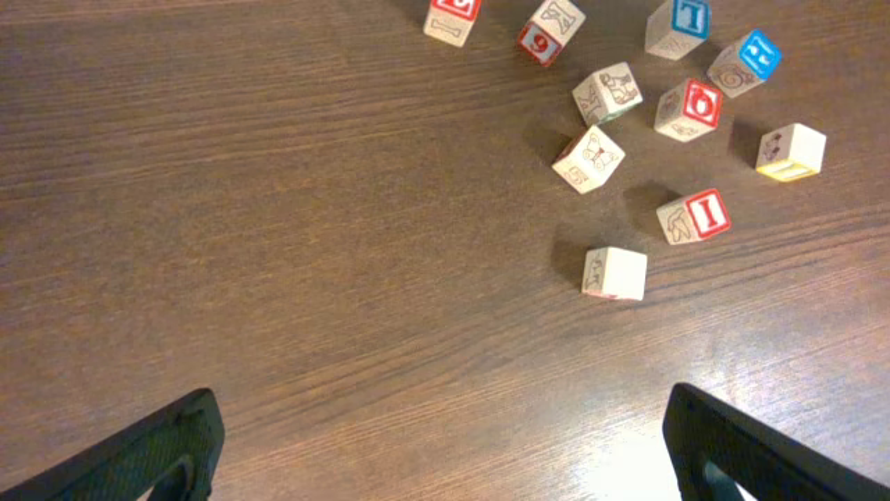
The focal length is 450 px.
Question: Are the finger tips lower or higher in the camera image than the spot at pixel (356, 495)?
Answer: The finger tips are higher in the camera image.

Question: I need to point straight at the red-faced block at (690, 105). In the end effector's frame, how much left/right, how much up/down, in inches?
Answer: The gripper should go 6.9 in to the right and 1.0 in up.

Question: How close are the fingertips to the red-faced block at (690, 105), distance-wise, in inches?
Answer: 12.5 in from the fingertips.

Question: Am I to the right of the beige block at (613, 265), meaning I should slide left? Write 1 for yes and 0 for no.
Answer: 0

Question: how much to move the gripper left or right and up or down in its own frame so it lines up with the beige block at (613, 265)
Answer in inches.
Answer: To center the beige block at (613, 265) on the tool axis, the gripper moves 4.3 in to the right and 2.6 in down.

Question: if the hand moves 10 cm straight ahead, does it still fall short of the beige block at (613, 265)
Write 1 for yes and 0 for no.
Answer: 1

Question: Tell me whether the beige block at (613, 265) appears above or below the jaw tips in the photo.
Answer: In the photo, the beige block at (613, 265) is above the jaw tips.

